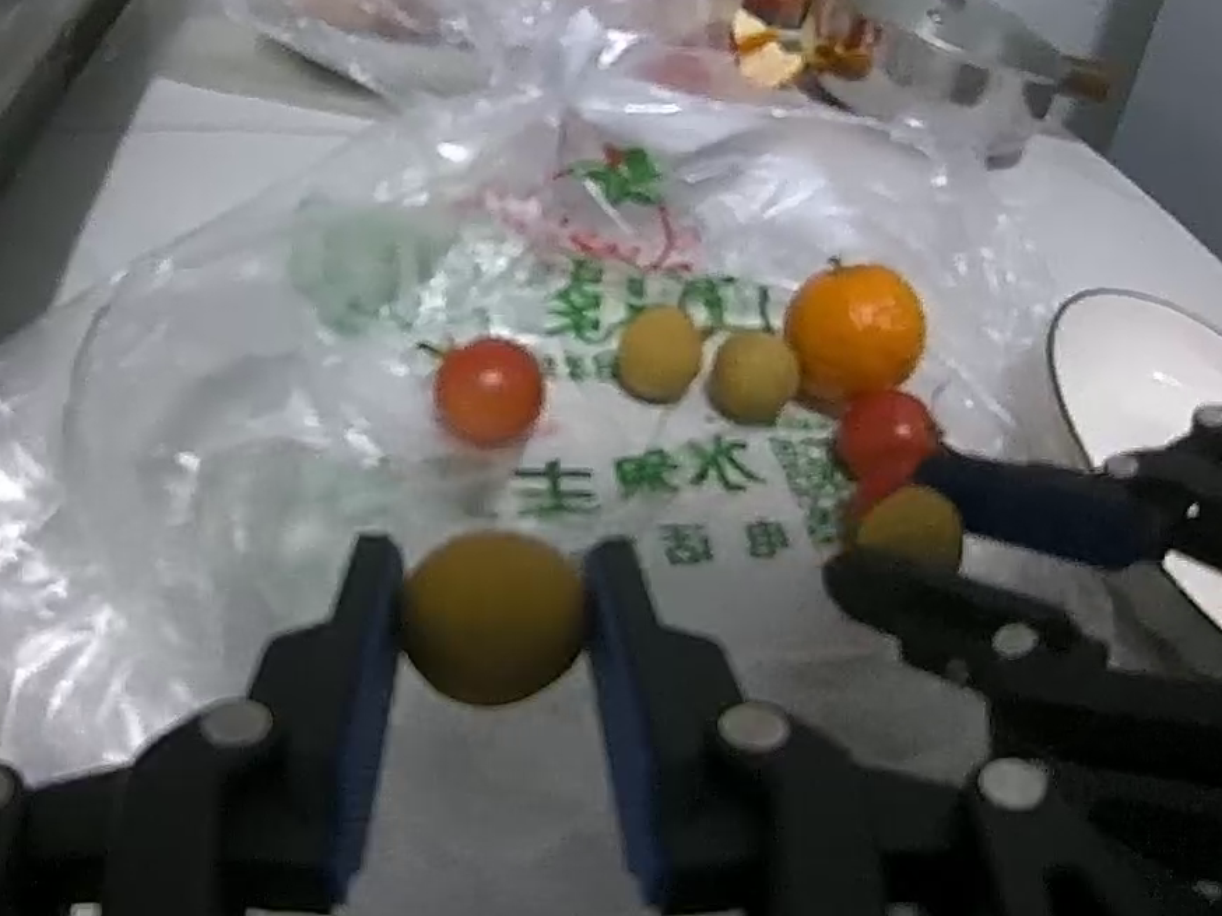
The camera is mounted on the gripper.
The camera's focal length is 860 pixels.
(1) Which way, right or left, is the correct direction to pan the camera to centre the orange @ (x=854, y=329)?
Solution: Right
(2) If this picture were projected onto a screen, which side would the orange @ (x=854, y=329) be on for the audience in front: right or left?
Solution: Right
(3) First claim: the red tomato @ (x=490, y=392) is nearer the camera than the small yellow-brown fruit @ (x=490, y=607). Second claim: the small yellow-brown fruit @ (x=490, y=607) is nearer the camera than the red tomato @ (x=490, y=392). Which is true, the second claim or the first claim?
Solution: The second claim
